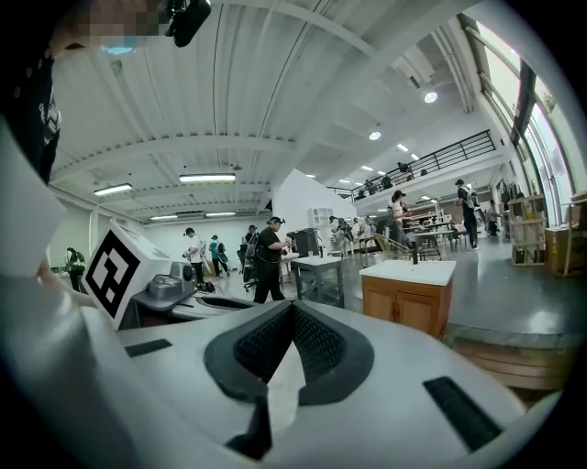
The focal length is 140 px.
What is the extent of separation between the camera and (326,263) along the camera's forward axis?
165.4 centimetres

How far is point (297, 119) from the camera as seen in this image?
5.869 ft

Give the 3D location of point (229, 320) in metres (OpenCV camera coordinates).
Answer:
(-0.034, 0.047, 0.064)

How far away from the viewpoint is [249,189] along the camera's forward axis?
4019mm

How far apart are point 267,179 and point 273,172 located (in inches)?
15.96

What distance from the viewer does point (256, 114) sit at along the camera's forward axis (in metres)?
1.592

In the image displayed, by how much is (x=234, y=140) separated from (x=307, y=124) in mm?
1219

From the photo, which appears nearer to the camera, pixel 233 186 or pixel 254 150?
pixel 254 150

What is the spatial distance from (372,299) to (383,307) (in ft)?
0.347

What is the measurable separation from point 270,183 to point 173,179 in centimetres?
268.3

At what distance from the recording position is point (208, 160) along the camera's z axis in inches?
94.90

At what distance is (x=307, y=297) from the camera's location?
2.060m

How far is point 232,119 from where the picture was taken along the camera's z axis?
157.0 centimetres

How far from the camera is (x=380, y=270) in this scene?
896 mm

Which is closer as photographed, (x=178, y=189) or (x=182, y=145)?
(x=182, y=145)

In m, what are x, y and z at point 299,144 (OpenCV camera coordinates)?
(0.134, -1.567, 2.183)

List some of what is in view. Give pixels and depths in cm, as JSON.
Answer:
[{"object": "sink cabinet", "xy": [408, 306], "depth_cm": 62.7}]

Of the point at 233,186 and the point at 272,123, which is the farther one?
the point at 233,186
